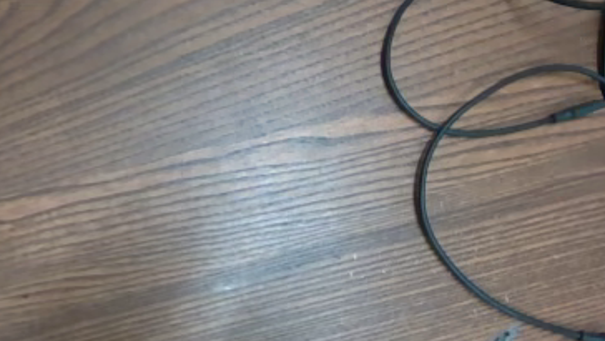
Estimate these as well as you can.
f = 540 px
### Tell me the distance from the viewpoint to point (519, 42). In centimeters, please.
38.0

### Can you tell me whether point (494, 255) or point (35, 306) is closer to the camera?
point (35, 306)

### Tell me the distance from the viewpoint to point (555, 340). In centimeters, please.
34.9

### depth of point (165, 280)
In centimeters, please.
30.8

### Please tell me the depth of point (32, 95) as seen from the camera. In centimeters, please.
31.0

### depth of point (311, 24)
In centimeters, please.
35.3

### Estimate the true distance between point (519, 42) and point (494, 255). In centimeters, please.
14.3

### If you stretched a string from point (311, 24) straight to point (555, 340), how long would it be in centimeters?
24.8

